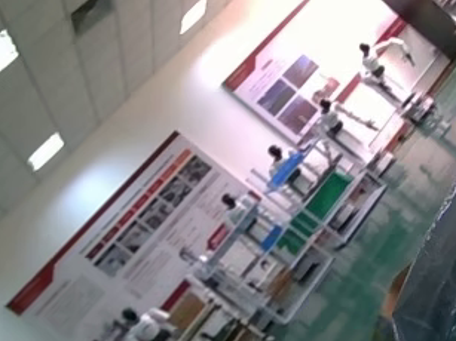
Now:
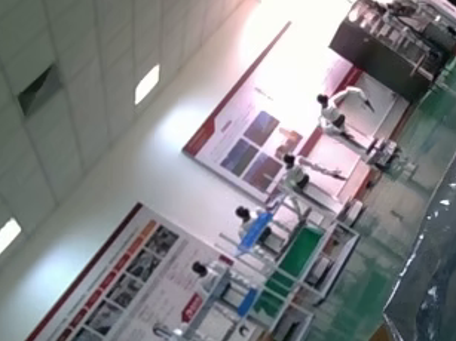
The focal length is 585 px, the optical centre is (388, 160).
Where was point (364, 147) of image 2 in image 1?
[400, 100]
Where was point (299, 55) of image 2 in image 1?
[346, 1]
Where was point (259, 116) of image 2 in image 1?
[299, 58]
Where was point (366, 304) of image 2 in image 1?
[385, 254]
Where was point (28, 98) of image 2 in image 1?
[81, 17]
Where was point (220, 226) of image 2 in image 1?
[252, 162]
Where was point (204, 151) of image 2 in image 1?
[242, 88]
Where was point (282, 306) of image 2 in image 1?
[305, 246]
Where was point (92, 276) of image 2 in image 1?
[127, 196]
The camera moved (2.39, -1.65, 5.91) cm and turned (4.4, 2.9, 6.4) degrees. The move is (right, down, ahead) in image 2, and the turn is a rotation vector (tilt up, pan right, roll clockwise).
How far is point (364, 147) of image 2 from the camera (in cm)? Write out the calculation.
In image 1: (400, 100)
Lens distortion: small
Corrected for the turn = (400, 100) rotated by (-4.4, -2.9, -6.4) degrees = (366, 146)
Disparity in x = 366 - 364 = 2 px, too small to triangulate
Estimated depth ≈ 902.9 cm
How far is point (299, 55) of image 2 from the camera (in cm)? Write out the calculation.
In image 1: (346, 1)
Lens distortion: small
Corrected for the turn = (346, 1) rotated by (-4.4, -2.9, -6.4) degrees = (302, 55)
Disparity in x = 302 - 299 = 3 px, too small to triangulate
Estimated depth ≈ 967.8 cm
